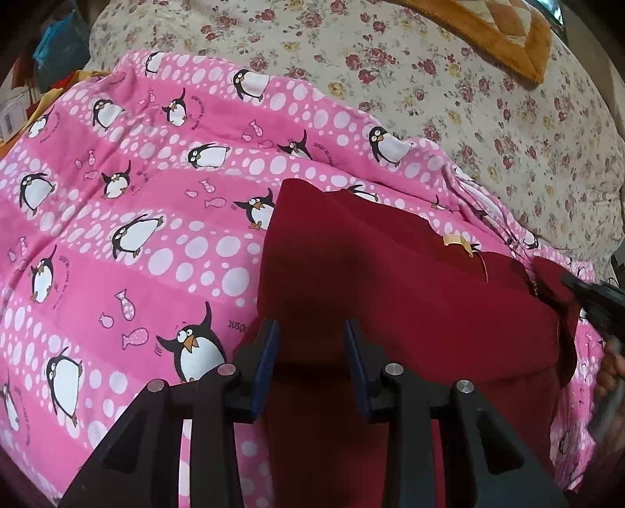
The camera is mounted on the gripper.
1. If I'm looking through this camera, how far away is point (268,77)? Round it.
0.23 meters
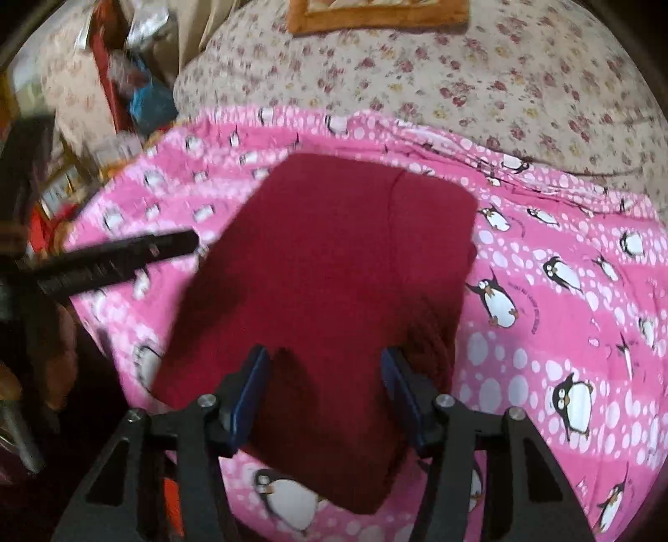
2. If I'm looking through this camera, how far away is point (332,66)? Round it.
0.39 meters
